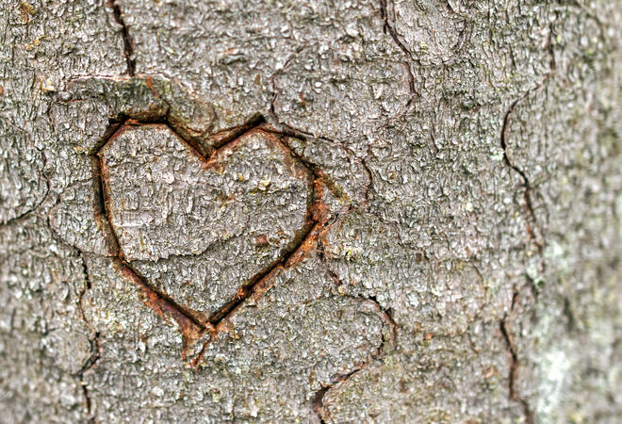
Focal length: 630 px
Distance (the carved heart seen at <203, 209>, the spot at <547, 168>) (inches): 7.1
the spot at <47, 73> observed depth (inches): 12.8
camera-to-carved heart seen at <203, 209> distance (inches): 12.9
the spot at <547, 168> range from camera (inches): 12.9
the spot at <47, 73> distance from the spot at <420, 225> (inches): 8.2
